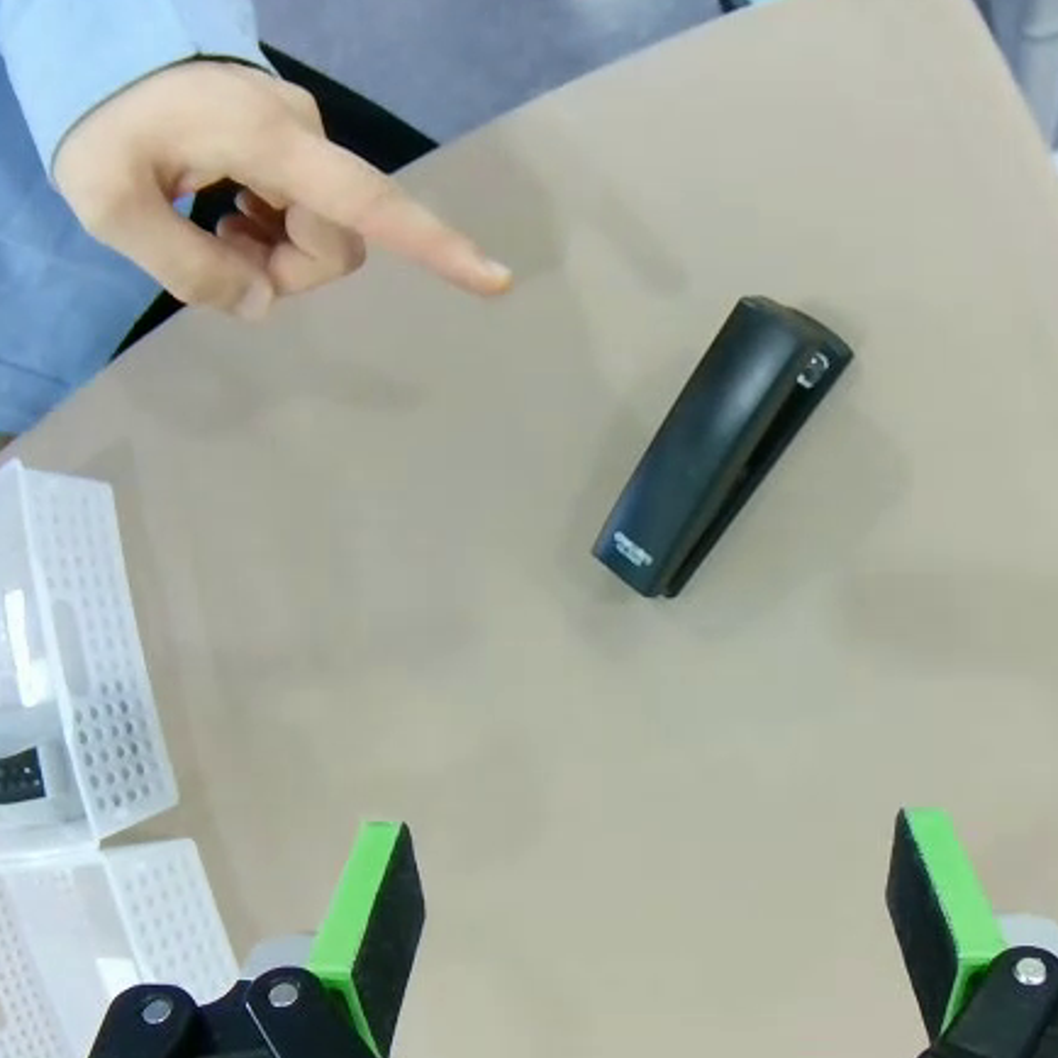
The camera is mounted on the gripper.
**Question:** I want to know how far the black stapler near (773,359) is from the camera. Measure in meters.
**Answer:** 0.274m.

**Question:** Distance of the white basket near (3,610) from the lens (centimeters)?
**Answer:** 50.5cm.

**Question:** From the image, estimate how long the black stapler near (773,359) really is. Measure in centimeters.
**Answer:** 11.2cm.

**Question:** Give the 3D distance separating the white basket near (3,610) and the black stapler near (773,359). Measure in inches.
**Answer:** 21.5in.

